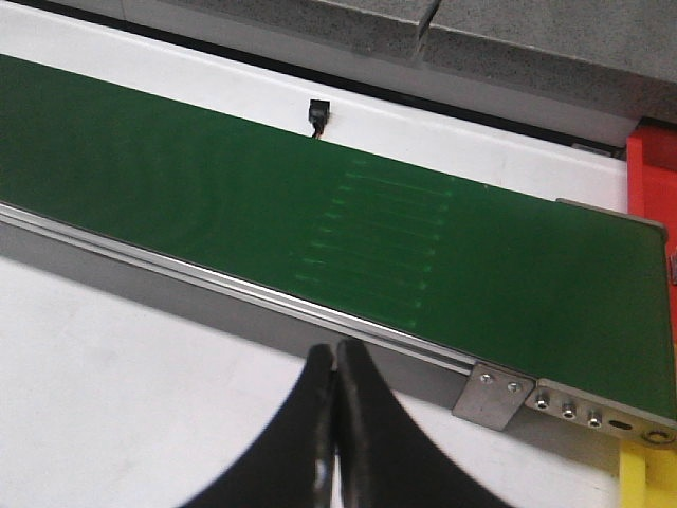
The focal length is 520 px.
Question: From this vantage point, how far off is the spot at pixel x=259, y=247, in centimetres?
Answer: 33.9 centimetres.

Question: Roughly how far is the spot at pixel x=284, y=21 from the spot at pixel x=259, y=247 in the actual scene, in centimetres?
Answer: 30.5 centimetres.

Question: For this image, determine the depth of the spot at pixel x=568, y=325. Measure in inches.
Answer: 12.3 inches.

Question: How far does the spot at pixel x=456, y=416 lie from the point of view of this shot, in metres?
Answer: 0.344 metres.

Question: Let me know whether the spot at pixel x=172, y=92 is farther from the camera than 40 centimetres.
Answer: Yes.

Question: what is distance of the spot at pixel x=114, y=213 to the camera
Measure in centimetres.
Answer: 35.2 centimetres.

